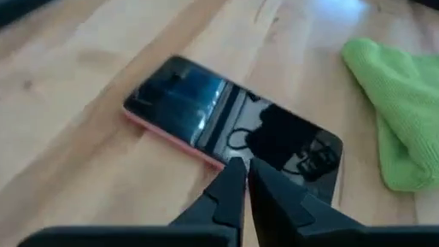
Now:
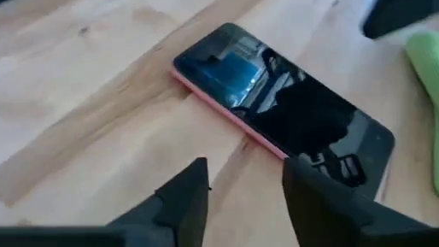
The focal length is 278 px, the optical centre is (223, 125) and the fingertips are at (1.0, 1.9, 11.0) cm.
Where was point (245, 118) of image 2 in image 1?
[203, 147]
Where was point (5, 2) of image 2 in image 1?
out of view
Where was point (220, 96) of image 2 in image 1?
[176, 128]
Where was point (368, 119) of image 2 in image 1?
[317, 128]
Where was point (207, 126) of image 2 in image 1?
[166, 161]
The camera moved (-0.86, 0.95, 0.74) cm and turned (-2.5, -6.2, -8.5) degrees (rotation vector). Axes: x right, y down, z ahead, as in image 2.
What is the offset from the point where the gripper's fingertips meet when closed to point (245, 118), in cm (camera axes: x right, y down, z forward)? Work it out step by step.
Match in image 1: (203, 147)
Lens distortion: small
Corrected for the turn = (203, 147) rotated by (2.5, 6.2, 8.5) degrees = (231, 134)
Parallax in y = 134 - 118 = 16 px
Pixels from centre = 134 - 125 = 9 px
Depth = (focal length × move down - pixels from centre × move ahead) / parallax = (278 × 0.95 - 9 × 0.74) / 16 = (264.1 - 6.66) / 16 = 257.44 / 16 = 16.1 cm
Right of the camera = (x - centre x) × depth / focal length = (245 - 223) × 16.1 / 278 = 1.3 cm
Down from the camera = (y - centre y) × depth / focal length = (118 - 125) × 16.1 / 278 = -0.4 cm
Offset = (right, down, depth) - fingertips = (1.3, -0.4, 16.1) - (1.0, 1.9, 11.0) = (0.3, -2.3, 5.1) cm
Between the fingers? no
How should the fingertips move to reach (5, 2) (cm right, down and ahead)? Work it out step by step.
Match in image 1: out of view, so can't triangulate
Estimated depth ≈ 18.3 cm
Right of the camera = (x - centre x) × depth / focal length = (5 - 223) × 18.3 / 278 = -14.4 cm
Down from the camera = (y - centre y) × depth / focal length = (2 - 125) × 18.3 / 278 = -8.1 cm
Offset = (right, down, depth) - fingertips = (-14.4, -8.1, 18.3) - (1.0, 1.9, 11.0) = (-15.4, -10.0, 7.3) cm
Between the fingers? no
